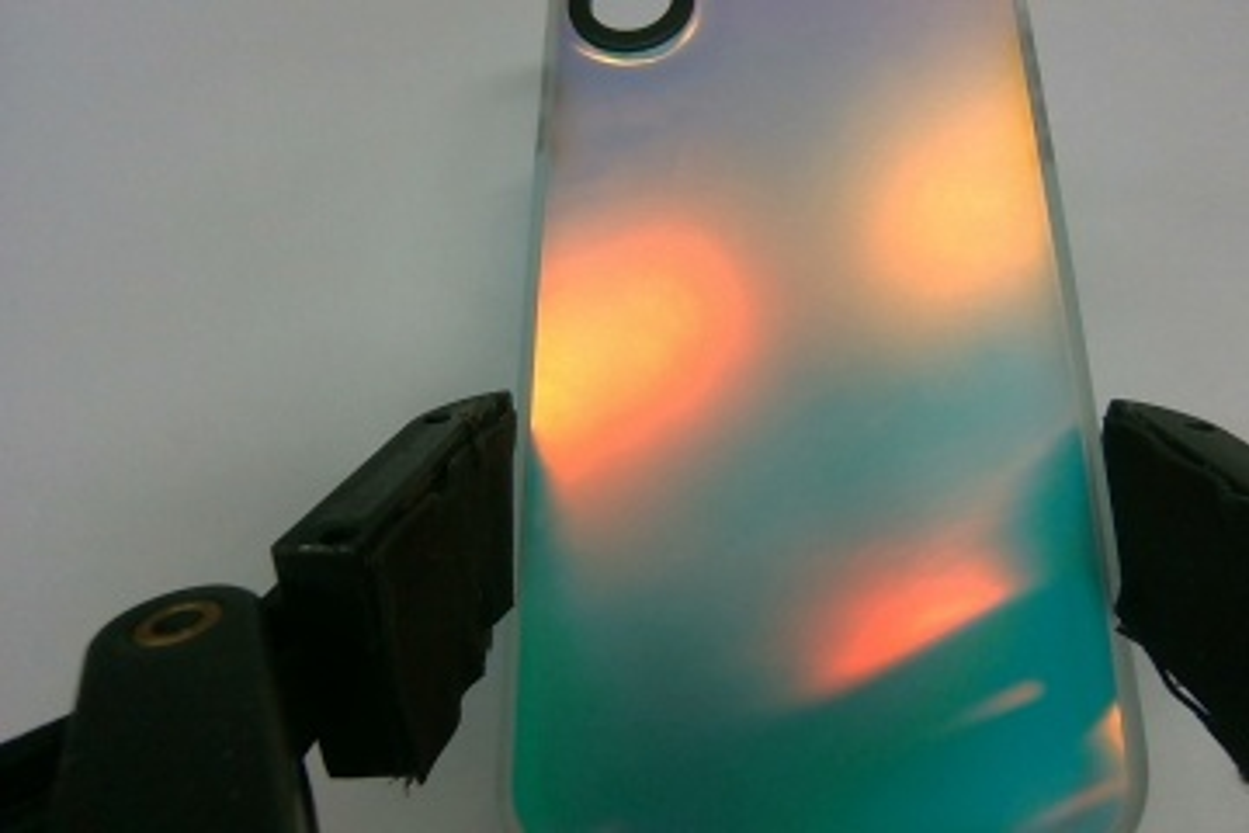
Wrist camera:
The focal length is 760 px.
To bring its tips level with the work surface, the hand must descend 0.021m.
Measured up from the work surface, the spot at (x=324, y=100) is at 0.000m.
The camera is 0.130m above the work surface.
